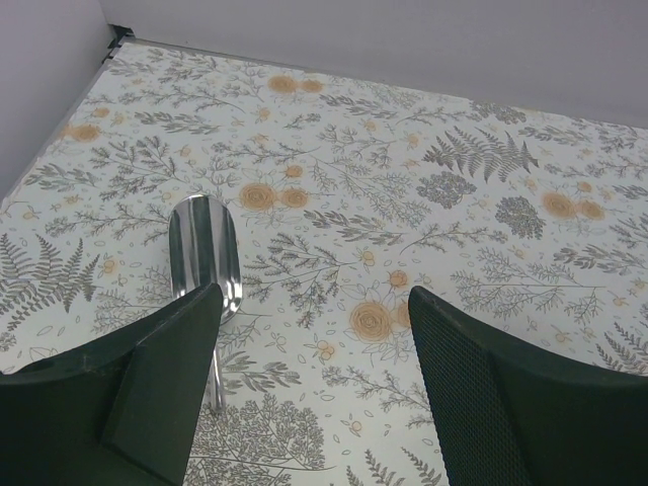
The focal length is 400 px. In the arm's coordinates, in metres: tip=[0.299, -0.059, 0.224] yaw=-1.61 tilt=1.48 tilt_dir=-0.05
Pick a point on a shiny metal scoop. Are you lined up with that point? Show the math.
Shiny metal scoop: pixel (200, 225)
Where the gripper would land, going straight down: (282, 413)
Error right in the image: about -0.078 m
Error up in the image: about 0.133 m
Image right, in the arm's axes = (cos(yaw), sin(yaw)) = (cos(-1.61), sin(-1.61)) = (-0.039, -0.999)
Image up, in the arm's axes = (-sin(yaw), cos(yaw)) = (0.999, -0.039)
Move = error right * image right + error up * image up = -0.078 * (-0.039, -0.999) + 0.133 * (0.999, -0.039) = (0.136, 0.073) m
New position = tip + move = (0.299, -0.059) + (0.136, 0.073) = (0.435, 0.014) m
Length of the move = sqrt(0.136^2 + 0.073^2) = 0.154 m
Lined up (within 0.02 m)? 0.154 >= 0.02, so no
